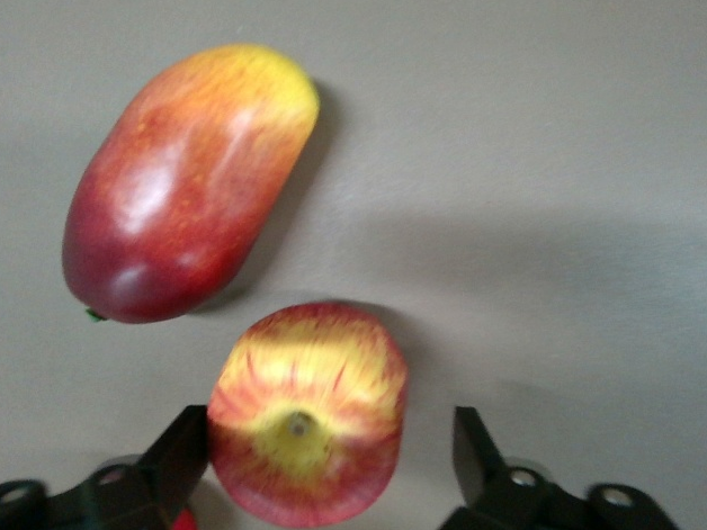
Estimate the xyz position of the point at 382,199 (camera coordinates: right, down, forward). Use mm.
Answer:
(12, -28, 185)

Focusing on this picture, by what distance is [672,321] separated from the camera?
0.17 meters

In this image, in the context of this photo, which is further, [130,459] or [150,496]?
[130,459]

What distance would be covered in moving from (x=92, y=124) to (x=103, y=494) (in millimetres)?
171

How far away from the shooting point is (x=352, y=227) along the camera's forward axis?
18.8 centimetres

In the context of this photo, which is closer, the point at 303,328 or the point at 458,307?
the point at 303,328

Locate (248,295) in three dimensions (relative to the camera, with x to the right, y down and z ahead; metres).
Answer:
(-0.048, 0.014, 0.198)

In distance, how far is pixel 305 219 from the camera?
191 millimetres

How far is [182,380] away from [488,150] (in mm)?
172

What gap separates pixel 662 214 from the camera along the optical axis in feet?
0.55

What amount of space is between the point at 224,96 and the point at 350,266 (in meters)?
0.08

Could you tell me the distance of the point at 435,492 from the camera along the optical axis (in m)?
0.19

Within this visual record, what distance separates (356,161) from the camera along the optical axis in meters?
0.19

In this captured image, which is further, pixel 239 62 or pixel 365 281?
pixel 365 281

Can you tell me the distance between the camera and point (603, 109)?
0.552 ft

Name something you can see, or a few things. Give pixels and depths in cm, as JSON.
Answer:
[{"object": "red-and-yellow mango", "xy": [180, 186], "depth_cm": 14.5}, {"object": "small red apple", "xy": [306, 412], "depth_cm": 13.1}]

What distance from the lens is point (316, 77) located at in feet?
0.61

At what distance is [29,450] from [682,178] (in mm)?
326
